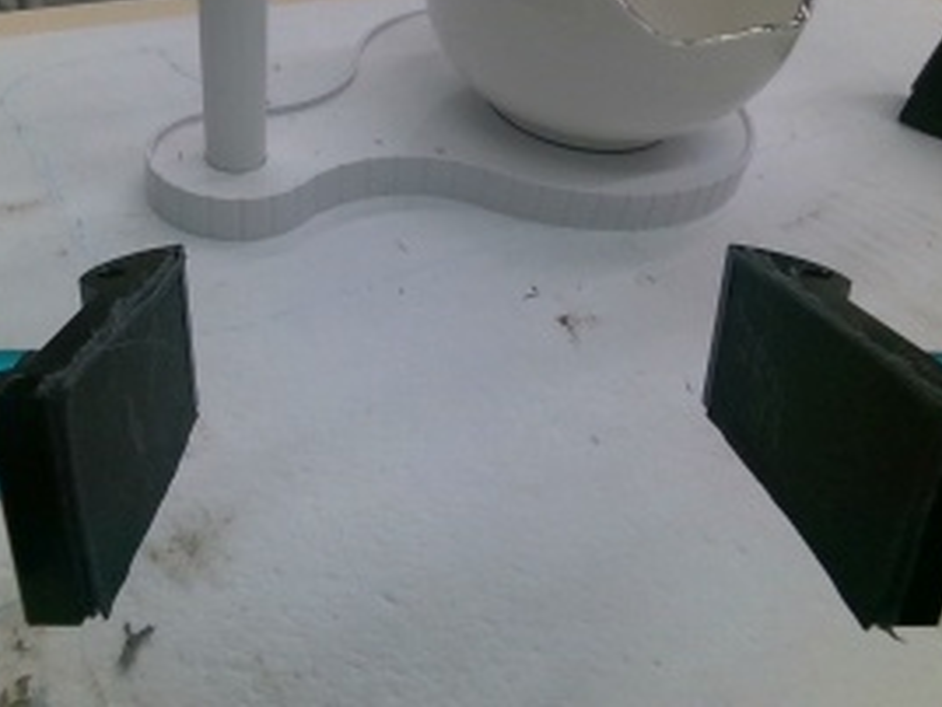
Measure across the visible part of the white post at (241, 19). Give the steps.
Physical size ≈ 1.8 cm
Edges: (201, 19), (264, 19)
Size in pixels = 264 − 201 = 63 px
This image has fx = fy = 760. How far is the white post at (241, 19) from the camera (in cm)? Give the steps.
Distance = focal length × physical size / size in pixels = 760 × 1.8 / 63 = 21.7 cm
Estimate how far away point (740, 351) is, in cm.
10.0
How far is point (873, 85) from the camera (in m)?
0.409
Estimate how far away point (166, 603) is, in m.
0.154
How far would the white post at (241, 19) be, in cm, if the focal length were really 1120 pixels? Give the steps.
Distance = focal length × physical size / size in pixels = 1120 × 1.8 / 63 = 32.0 cm
